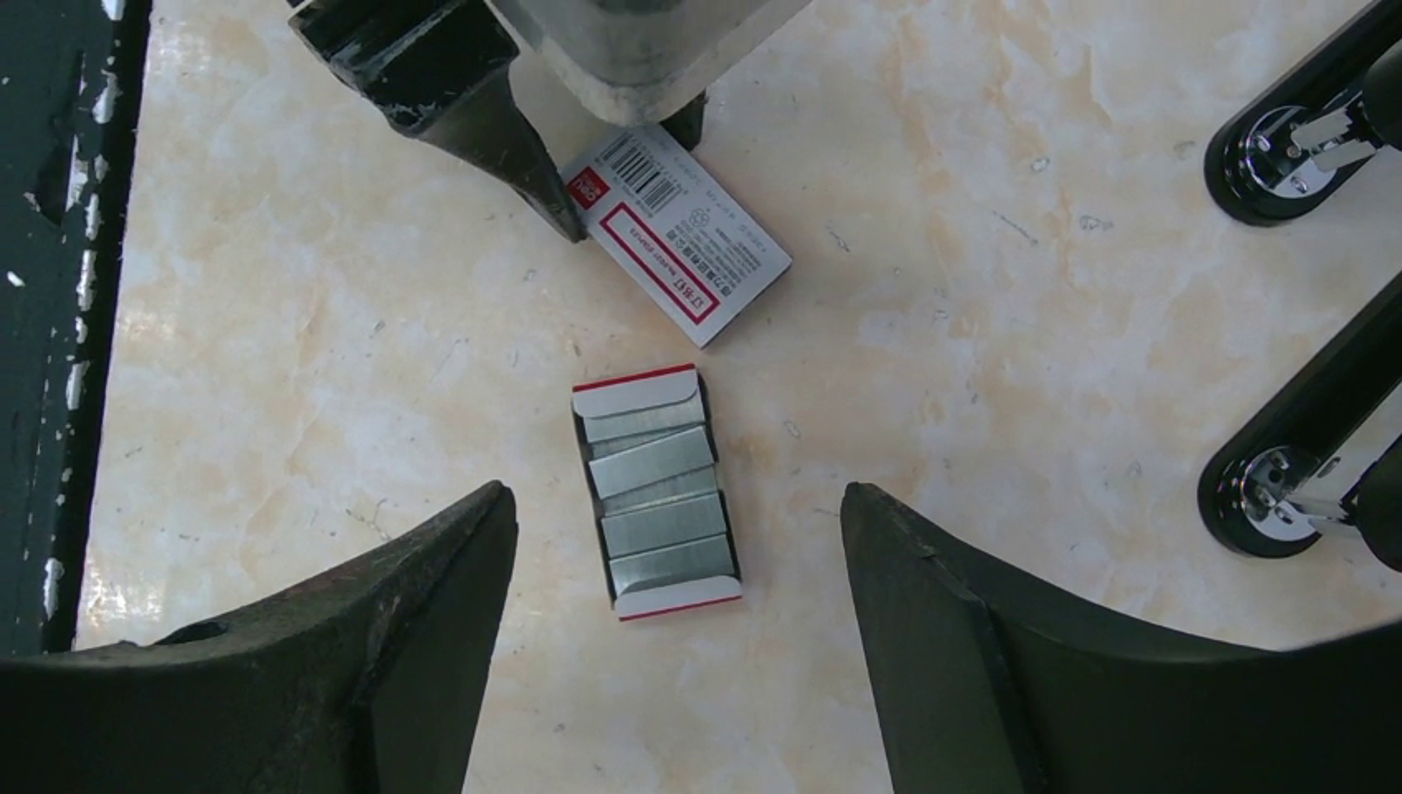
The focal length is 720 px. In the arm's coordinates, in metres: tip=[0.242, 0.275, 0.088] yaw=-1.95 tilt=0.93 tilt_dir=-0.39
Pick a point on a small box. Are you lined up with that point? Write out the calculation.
Small box: at (640, 412)
Where the gripper would land if it went straight down: (682, 482)
Gap right in the image ~ -0.013 m
Gap up in the image ~ 0.021 m
Image right, in the arm's axes = (cos(yaw), sin(yaw)) = (cos(-1.95), sin(-1.95)) = (-0.370, -0.929)
Image up, in the arm's axes = (-sin(yaw), cos(yaw)) = (0.929, -0.370)
Move = gap right * image right + gap up * image up = -0.013 * (-0.370, -0.929) + 0.021 * (0.929, -0.370) = (0.024, 0.004) m
Goal = tip + move = (0.242, 0.275) + (0.024, 0.004) = (0.266, 0.279) m
Distance to move = sqrt(0.024**2 + 0.004**2) = 0.024 m
Lined up (within 0.02 m)? 0.024 >= 0.02, so no
